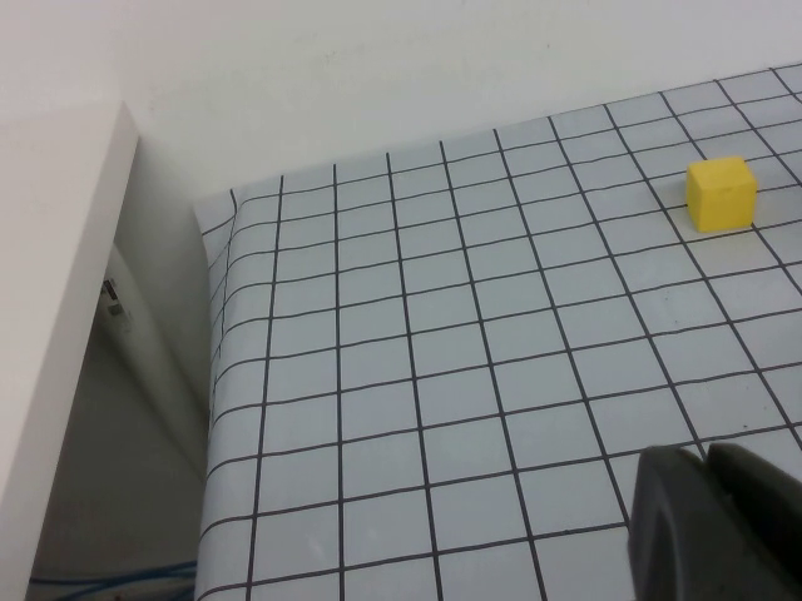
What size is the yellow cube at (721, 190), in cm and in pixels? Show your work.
Real span ≈ 5.1 cm
Opposite edges: (721, 158), (721, 231)
Apparent span = 231 - 158 = 73 px
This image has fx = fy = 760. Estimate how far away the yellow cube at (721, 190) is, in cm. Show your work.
Depth = focal length * real span / apparent span = 760 * 5.1 / 73 = 53.1 cm
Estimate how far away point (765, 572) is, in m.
0.079
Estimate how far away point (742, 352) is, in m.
0.460
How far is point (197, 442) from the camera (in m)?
0.811
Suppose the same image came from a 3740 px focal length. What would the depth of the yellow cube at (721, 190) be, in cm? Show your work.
Depth = focal length * real span / apparent span = 3740 * 5.1 / 73 = 261.3 cm
